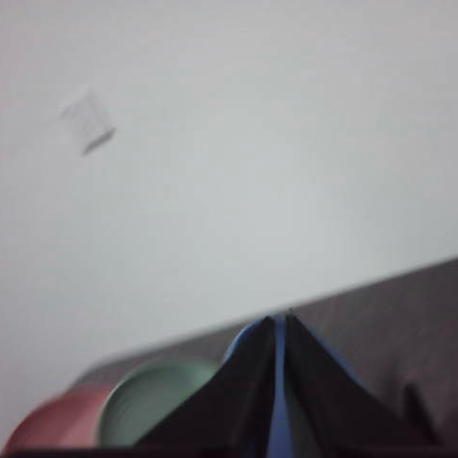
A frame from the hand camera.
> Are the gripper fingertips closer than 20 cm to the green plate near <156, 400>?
no
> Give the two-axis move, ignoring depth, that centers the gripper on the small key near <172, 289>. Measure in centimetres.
small key not visible
